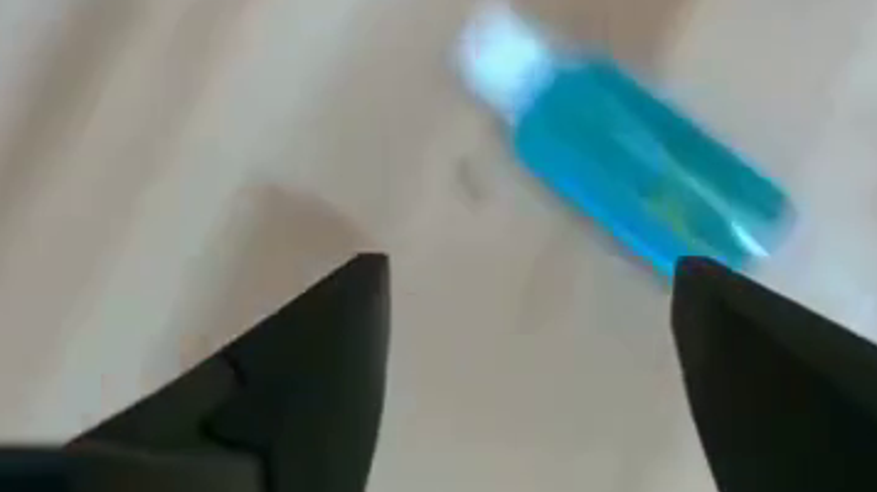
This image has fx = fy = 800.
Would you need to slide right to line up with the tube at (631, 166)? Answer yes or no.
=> yes
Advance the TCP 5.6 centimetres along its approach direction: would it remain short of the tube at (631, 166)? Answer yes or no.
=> yes
